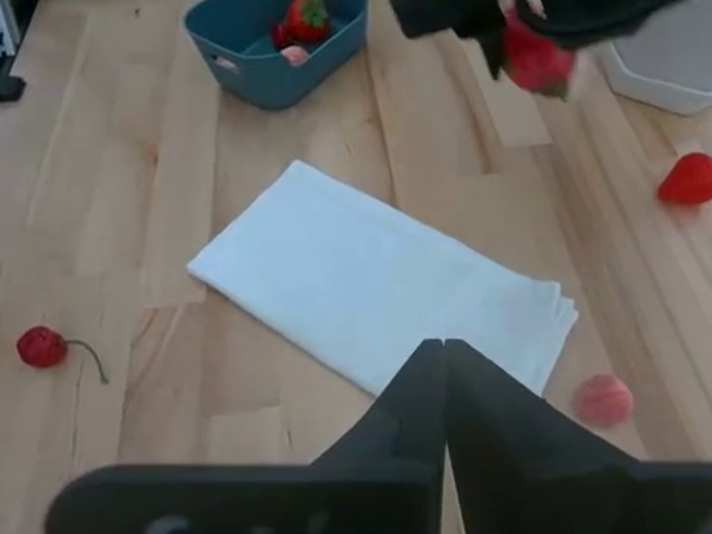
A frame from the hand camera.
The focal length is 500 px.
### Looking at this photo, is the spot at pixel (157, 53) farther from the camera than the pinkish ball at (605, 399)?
Yes.

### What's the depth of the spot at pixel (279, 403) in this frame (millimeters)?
300

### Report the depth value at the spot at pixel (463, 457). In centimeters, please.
8.5

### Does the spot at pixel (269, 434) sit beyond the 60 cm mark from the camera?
No.

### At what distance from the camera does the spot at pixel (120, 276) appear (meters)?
0.359

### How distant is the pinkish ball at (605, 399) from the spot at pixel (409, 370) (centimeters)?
22.4

